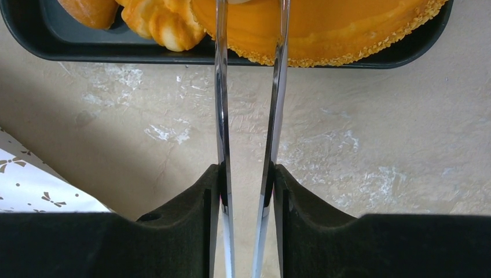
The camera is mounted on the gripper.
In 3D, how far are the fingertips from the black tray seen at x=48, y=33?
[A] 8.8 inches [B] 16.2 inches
A
